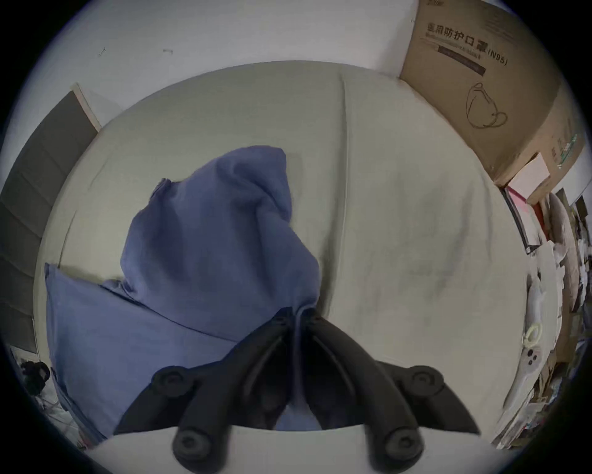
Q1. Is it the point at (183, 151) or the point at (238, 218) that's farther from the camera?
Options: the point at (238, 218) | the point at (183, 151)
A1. the point at (183, 151)

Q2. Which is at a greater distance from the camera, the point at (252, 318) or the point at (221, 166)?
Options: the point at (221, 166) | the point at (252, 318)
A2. the point at (221, 166)

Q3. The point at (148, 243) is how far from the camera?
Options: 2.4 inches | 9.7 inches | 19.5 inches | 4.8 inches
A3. 4.8 inches

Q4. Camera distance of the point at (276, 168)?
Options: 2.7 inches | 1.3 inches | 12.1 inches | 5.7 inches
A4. 5.7 inches

